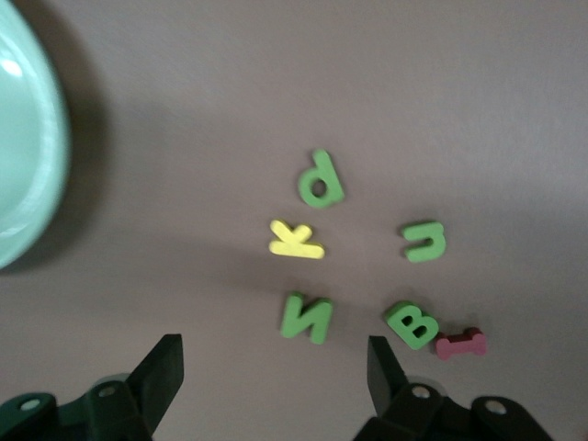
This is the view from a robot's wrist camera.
Of the left or right border of the picture, which does the green plate seen at [33, 115] sit away from? -> right
Which way, right or left, should the green plate seen at [33, 115] be pushed, as seen from the camera, to bring it to the middle of the picture? -> right
